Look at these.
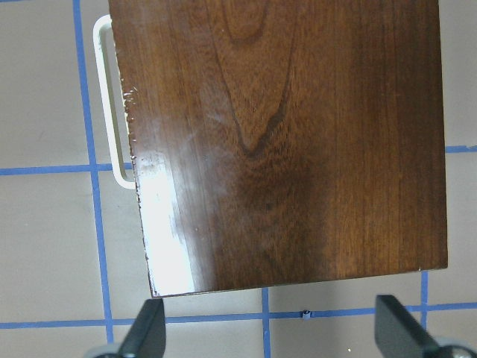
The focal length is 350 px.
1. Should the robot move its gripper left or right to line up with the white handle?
Left
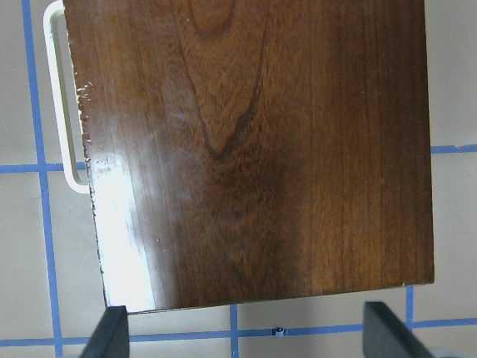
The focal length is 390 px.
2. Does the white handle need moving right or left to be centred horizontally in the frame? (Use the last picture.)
Right
